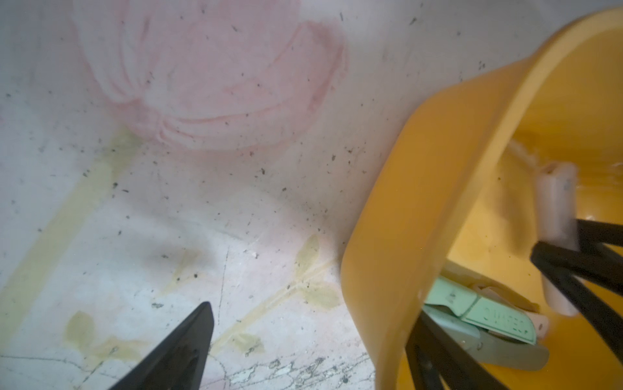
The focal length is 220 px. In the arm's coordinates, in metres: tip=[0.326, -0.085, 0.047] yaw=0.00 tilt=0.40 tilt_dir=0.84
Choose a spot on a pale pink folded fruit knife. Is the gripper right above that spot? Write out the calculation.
Pale pink folded fruit knife: pixel (555, 202)
Where the gripper would land: (293, 276)
Error right in the image ≈ 0.154 m
Error up in the image ≈ 0.037 m
Image right, in the arm's axes = (cos(yaw), sin(yaw)) = (cos(0.00), sin(0.00)) = (1.000, 0.000)
Image up, in the arm's axes = (-sin(yaw), cos(yaw)) = (0.000, 1.000)
Move = error right · image right + error up · image up = 0.154 · (1.000, 0.000) + 0.037 · (0.000, 1.000) = (0.154, 0.037) m
Goal = tip + move = (0.326, -0.085) + (0.154, 0.037) = (0.480, -0.048) m
Distance to move = √(0.154² + 0.037²) = 0.158 m
Lined up (within 0.02 m)? 0.158 ≥ 0.02, so no
